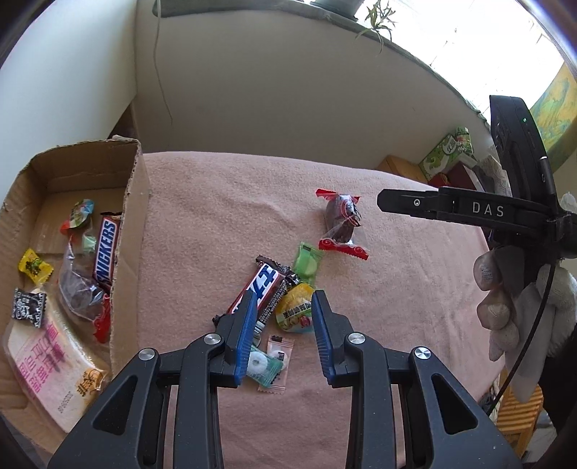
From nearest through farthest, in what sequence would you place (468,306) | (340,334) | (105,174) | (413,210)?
(340,334), (413,210), (105,174), (468,306)

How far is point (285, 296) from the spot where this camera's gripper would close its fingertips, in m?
0.053

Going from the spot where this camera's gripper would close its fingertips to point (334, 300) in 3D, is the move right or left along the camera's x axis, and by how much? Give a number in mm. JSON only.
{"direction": "right", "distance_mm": 48}

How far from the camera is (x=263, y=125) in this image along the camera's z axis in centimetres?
63.6

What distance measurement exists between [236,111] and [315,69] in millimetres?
264

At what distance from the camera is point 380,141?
75.2cm

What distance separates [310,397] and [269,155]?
2.462 ft

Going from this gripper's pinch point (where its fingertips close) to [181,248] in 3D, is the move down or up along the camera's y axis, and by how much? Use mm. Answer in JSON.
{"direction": "up", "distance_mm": 27}

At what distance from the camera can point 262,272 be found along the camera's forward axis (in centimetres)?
17.5

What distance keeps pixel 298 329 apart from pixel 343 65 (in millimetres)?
659

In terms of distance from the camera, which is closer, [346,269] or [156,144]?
[346,269]

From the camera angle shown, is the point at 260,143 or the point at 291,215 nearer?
the point at 291,215

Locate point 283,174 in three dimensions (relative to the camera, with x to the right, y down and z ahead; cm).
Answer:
(-0.1, -7.7, 25.3)

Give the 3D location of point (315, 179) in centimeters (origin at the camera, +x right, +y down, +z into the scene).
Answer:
(3.8, -7.4, 26.5)

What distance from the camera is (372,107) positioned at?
23.97 inches

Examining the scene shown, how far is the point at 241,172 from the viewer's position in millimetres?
236

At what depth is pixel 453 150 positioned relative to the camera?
69.2cm

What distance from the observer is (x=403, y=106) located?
59.8 cm

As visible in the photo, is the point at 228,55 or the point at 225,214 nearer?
the point at 225,214

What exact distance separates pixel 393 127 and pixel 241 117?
0.553 metres

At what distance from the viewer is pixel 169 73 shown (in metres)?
0.406

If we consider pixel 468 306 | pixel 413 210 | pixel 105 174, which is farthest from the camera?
pixel 468 306

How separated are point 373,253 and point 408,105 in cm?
69.1

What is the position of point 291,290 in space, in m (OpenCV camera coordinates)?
(0.006, 0.043, 0.185)

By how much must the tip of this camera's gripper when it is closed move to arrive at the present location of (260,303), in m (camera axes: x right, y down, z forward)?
(-0.018, 0.014, 0.033)

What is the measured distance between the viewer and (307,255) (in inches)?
8.32

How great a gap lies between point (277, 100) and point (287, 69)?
10.7cm
